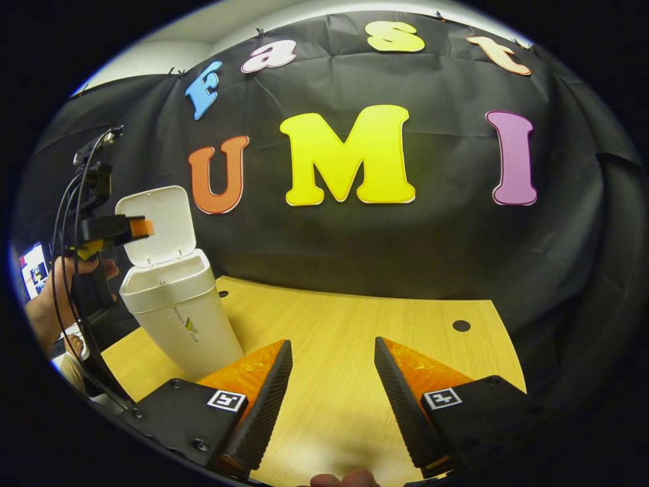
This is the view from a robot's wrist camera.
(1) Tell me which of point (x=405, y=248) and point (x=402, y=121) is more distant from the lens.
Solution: point (x=405, y=248)
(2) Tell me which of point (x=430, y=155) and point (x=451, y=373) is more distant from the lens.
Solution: point (x=430, y=155)
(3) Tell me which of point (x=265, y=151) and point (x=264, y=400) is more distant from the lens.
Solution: point (x=265, y=151)
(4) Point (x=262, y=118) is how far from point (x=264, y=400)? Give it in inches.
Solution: approx. 29.6 in
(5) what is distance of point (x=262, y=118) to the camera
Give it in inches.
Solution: approx. 22.4 in
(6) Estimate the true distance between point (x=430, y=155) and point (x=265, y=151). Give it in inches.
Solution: approx. 18.6 in
